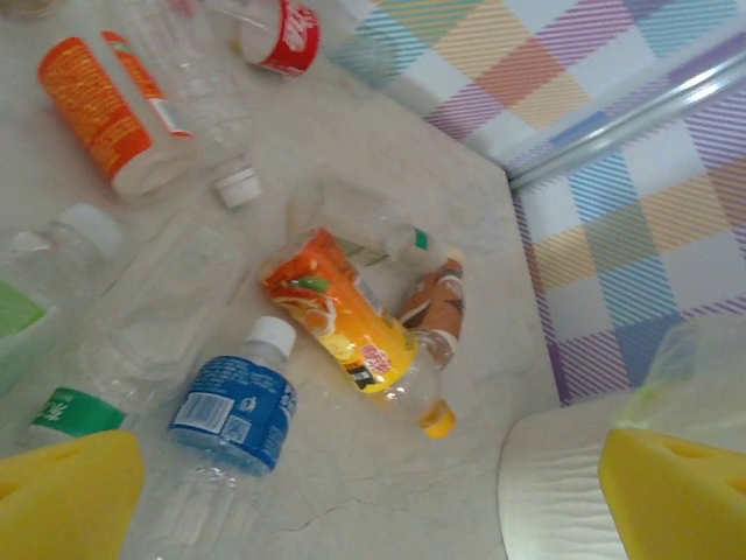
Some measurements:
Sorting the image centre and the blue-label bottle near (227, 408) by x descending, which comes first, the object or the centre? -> the centre
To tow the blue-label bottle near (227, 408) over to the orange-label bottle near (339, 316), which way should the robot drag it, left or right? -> right
